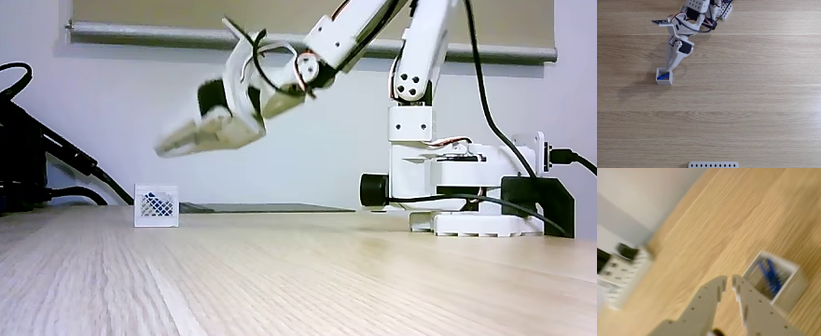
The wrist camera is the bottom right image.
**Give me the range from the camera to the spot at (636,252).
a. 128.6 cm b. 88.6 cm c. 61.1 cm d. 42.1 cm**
d.

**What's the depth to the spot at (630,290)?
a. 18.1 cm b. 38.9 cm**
b.

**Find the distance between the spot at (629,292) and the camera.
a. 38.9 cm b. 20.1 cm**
a.

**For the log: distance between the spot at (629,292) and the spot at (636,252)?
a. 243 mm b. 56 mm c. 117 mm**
c.

